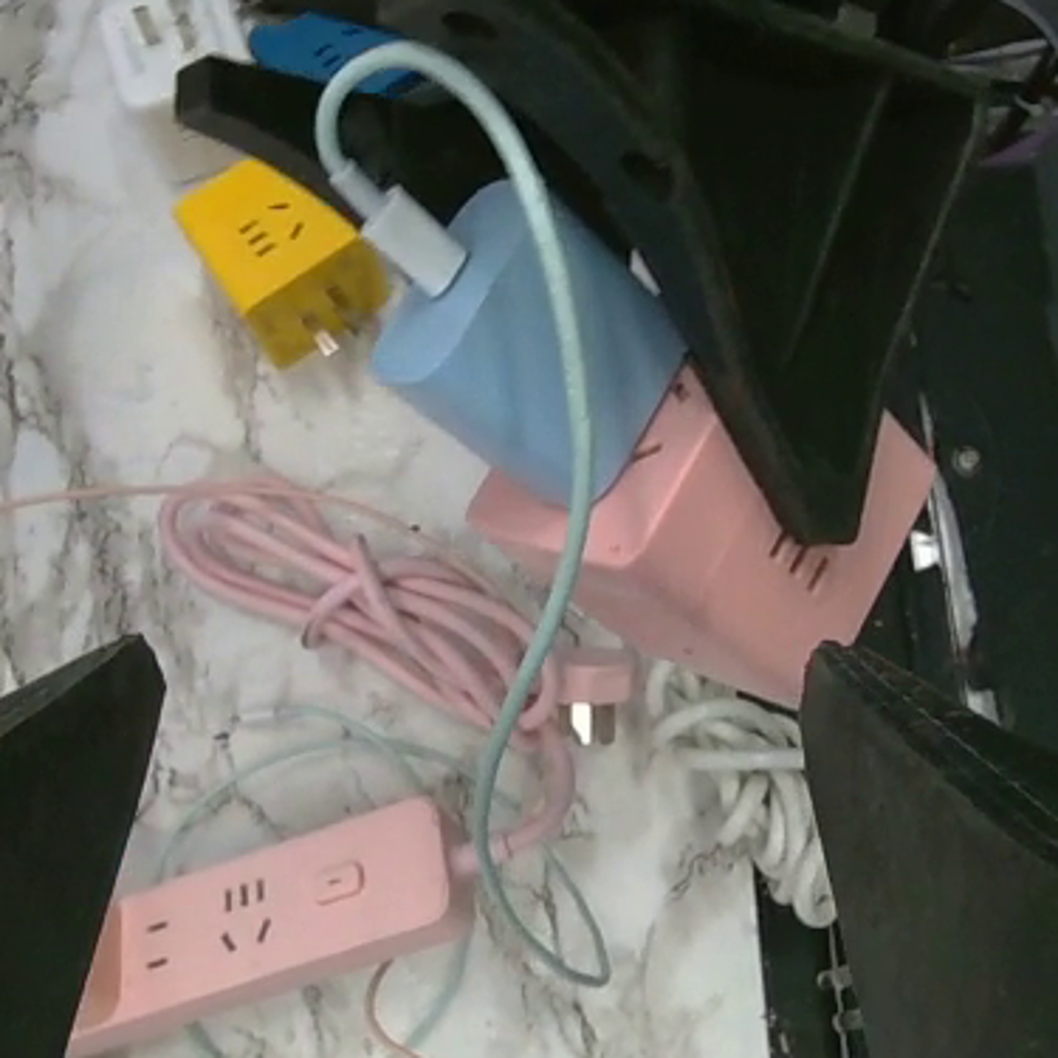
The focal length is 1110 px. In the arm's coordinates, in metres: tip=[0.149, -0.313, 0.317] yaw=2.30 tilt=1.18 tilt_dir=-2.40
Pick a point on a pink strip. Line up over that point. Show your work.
Pink strip: pixel (283, 912)
Where the gripper would land: (553, 809)
Gap right in the picture ≈ -0.090 m
Gap up in the picture ≈ -0.036 m
Picture right, in the arm's axes = (cos(yaw), sin(yaw)) = (cos(2.30), sin(2.30)) = (-0.666, 0.746)
Picture up, in the arm's axes = (-sin(yaw), cos(yaw)) = (-0.746, -0.666)
Move = gap right × picture right + gap up × picture up = -0.090 × (-0.666, 0.746) + (-0.036) × (-0.746, -0.666) = (0.087, -0.043) m
Goal = tip + move = (0.149, -0.313) + (0.087, -0.043) = (0.236, -0.356) m
Distance to move = √(0.087² + (-0.043)²) = 0.097 m
Lined up to begin with (within 0.02 m)? 0.097 ≥ 0.02, so no
